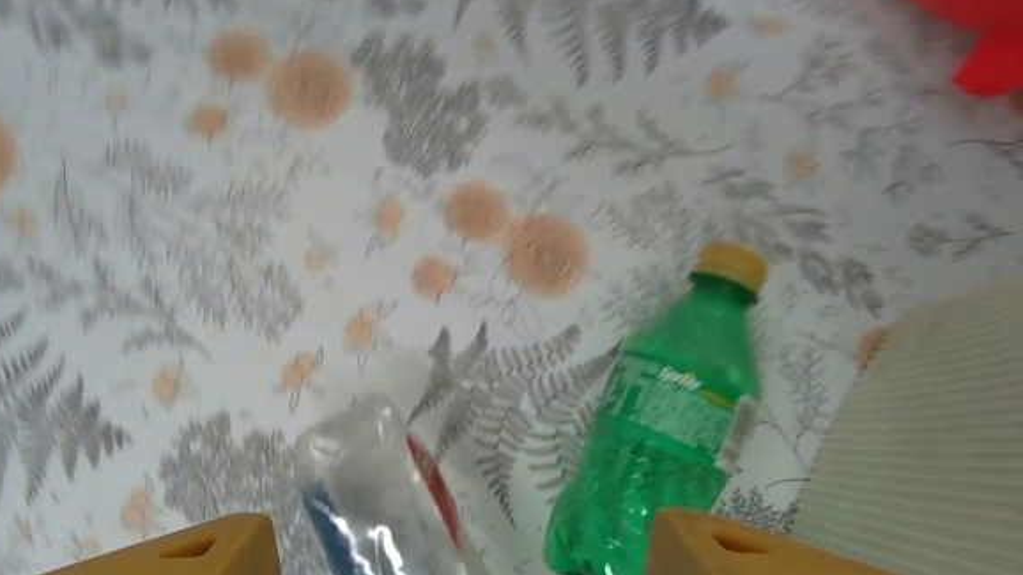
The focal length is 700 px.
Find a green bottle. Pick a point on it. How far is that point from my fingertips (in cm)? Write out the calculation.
Where the fingertips would meet: pixel (462, 546), depth ≈ 9.4 cm
Green bottle: pixel (661, 446), depth ≈ 27.4 cm
Ahead = object depth − fingertip depth = 27.4 − 9.4 = 18.0 cm
Right of the fingertips ≈ 7.9 cm
Down from the fingertips ≈ 2.7 cm
Distance = √(ahead² + right² + down²) = √(18.0² + 7.9² + 2.7²) = 19.8 cm
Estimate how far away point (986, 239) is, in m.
0.35
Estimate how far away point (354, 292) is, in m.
0.34
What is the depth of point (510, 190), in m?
0.35
